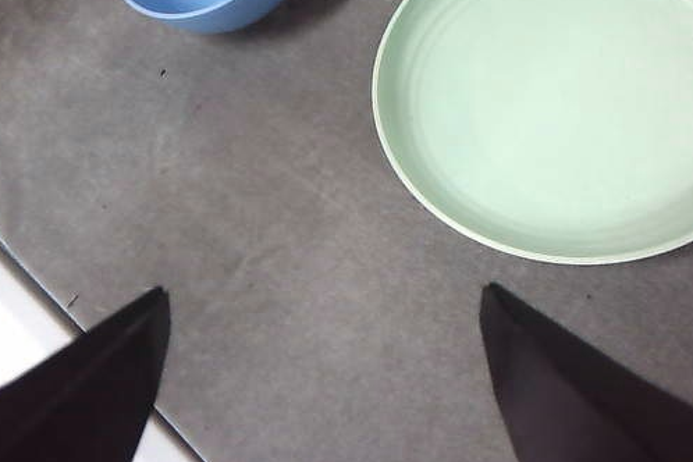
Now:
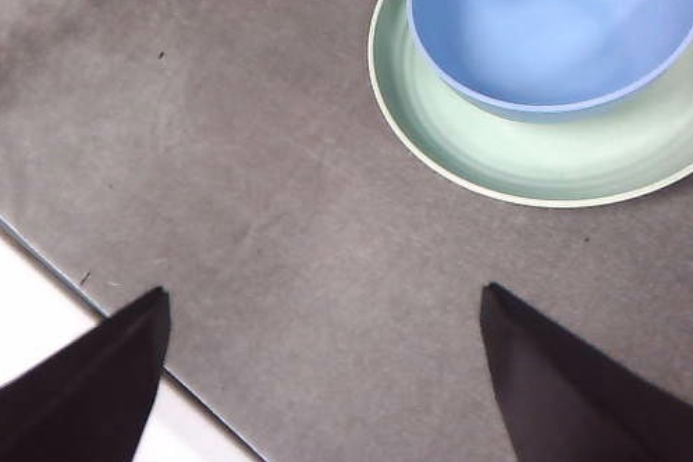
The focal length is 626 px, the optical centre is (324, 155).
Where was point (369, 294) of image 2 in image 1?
[361, 338]
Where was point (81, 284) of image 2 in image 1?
[69, 307]
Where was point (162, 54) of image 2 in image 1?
[163, 72]
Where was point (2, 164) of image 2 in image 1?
out of view
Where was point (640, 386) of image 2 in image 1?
on the gripper
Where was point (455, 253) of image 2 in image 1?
[452, 302]
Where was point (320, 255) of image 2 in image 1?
[313, 293]
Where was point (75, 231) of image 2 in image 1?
[66, 251]
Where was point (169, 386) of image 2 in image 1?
[151, 420]
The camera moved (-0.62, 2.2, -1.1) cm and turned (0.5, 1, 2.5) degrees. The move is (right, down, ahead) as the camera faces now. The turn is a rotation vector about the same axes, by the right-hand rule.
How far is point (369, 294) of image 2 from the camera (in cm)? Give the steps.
In image 1: (361, 338)
Lens distortion: small
Corrected for the turn = (361, 338) rotated by (-0.5, -1, -2.5) degrees = (358, 342)
Shift in y = 342 - 294 = 48 px
Pixels from centre = 342 - 155 = 187 px
Depth = (focal length · move down - pixels from centre · move ahead) / shift = (626 · 2.2 - 187 · (-1.1)) / 48 = (1377.2 - (-205.7)) / 48 = 1582.9 / 48 = 33.0 cm
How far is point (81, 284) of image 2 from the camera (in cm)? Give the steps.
In image 1: (69, 307)
Lens distortion: small
Corrected for the turn = (69, 307) rotated by (-0.5, -1, -2.5) degrees = (63, 325)
Shift in y = 325 - 284 = 41 px
Pixels from centre = 325 - 155 = 170 px
Depth = (focal length · move down - pixels from centre · move ahead) / shift = (626 · 2.2 - 170 · (-1.1)) / 41 = (1377.2 - (-187)) / 41 = 1564.2 / 41 = 38.2 cm
